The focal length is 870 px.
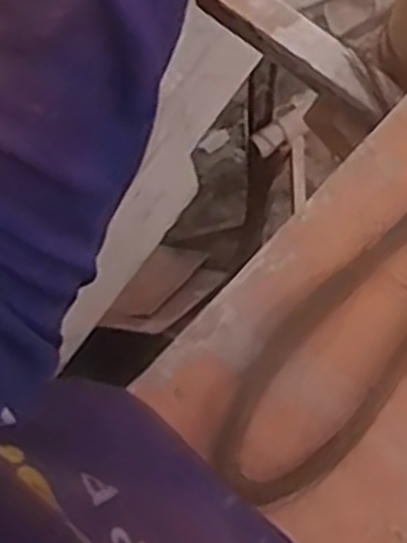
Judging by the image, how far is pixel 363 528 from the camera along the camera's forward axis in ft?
2.058

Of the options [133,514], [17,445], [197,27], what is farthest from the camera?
[197,27]

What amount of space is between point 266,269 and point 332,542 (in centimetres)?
21.1

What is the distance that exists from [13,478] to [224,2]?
0.674 meters

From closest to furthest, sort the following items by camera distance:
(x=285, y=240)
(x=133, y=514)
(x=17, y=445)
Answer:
(x=17, y=445), (x=133, y=514), (x=285, y=240)

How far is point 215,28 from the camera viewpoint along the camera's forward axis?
5.191 feet

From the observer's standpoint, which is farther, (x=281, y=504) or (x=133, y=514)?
(x=281, y=504)

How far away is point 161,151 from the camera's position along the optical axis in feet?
5.790

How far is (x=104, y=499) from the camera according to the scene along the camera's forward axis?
363 mm

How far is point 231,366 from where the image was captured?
2.211 ft

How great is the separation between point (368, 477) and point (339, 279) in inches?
5.97

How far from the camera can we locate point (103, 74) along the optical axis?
11.82 inches

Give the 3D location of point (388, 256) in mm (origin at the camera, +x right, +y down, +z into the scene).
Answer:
(146, -11, 683)

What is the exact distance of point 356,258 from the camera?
26.93 inches

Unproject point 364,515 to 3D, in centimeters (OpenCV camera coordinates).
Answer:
(11.7, 17.7, 62.9)

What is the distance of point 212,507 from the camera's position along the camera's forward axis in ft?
1.716

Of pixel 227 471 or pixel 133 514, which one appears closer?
pixel 133 514

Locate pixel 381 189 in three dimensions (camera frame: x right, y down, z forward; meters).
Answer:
(0.145, -0.067, 0.707)

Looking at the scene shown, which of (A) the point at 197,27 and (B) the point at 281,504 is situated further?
(A) the point at 197,27

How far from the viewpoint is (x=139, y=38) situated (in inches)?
11.57

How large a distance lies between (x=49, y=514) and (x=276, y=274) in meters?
0.409

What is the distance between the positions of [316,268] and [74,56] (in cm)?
42.8

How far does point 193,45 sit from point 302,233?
97.1cm
